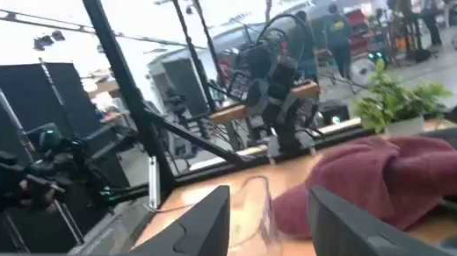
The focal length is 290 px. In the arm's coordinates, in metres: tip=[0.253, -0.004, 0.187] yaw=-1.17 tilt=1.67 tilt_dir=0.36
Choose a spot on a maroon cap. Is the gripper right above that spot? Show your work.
Maroon cap: pixel (382, 179)
Spot straight below the gripper: below the picture
Gap right in the picture ≈ 0.144 m
Gap up in the picture ≈ 0.246 m
Picture right, in the arm's axes = (cos(yaw), sin(yaw)) = (cos(-1.17), sin(-1.17)) = (0.390, -0.921)
Picture up, in the arm's axes = (-sin(yaw), cos(yaw)) = (0.921, 0.390)
Move = gap right × picture right + gap up × picture up = 0.144 × (0.390, -0.921) + 0.246 × (0.921, 0.390) = (0.283, -0.037) m
Target = tip + move = (0.253, -0.004) + (0.283, -0.037) = (0.536, -0.041) m
Distance to move = √(0.283² + (-0.037)²) = 0.285 m
Lined up (within 0.02 m)? 0.285 ≥ 0.02, so no
